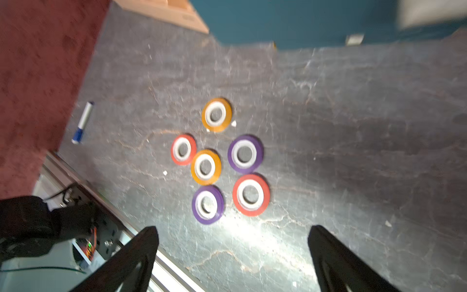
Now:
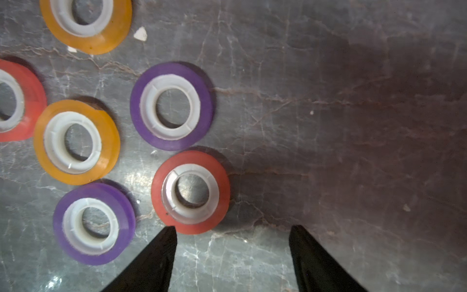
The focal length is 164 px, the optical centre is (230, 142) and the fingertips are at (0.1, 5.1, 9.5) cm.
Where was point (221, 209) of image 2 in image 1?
[264, 205]
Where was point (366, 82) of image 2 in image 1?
[347, 143]
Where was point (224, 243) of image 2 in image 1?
[266, 226]
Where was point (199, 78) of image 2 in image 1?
[256, 141]
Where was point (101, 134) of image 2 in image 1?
[215, 164]
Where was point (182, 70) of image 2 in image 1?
[249, 138]
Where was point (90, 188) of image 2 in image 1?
[207, 187]
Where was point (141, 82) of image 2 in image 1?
[232, 143]
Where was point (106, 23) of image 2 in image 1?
[222, 121]
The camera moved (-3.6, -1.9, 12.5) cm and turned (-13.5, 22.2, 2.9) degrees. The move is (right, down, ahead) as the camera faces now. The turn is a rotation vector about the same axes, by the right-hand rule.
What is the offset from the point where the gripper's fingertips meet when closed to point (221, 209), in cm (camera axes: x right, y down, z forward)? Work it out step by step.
Match in image 1: (264, 205)
Lens distortion: small, but non-square pixels can throw off triangulation
Estimated depth: about 11.5 cm
Right of the camera: about -0.6 cm
Down from the camera: about 4.3 cm
From the fingertips = (right, down, depth) - fingertips = (-0.6, 4.3, 11.5) - (0.1, 5.1, 9.5) = (-0.7, -0.8, 2.0) cm
Would closing now pinch that exact spot? no
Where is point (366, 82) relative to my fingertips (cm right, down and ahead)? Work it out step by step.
Match in image 1: (347, 143)
Lens distortion: small
Corrected for the turn = (347, 143) rotated by (13.5, -22.2, -2.9) degrees = (269, 103)
Disparity in x = 269 - 366 = -97 px
Pixels from centre = 269 - 230 = 39 px
Depth = (focal length * move right - pixels from centre * move ahead) / disparity = (164 * (-3.6) - 39 * 12.5) / (-97) = (-590.4 - 487.5) / (-97) = -1077.9 / (-97) = 11.1 cm
Right of the camera: about 9.3 cm
Down from the camera: about -3.8 cm
From the fingertips = (right, down, depth) - fingertips = (9.3, -3.8, 11.1) - (0.1, 5.1, 9.5) = (9.2, -8.9, 1.6) cm
Would closing now pinch that exact spot? no
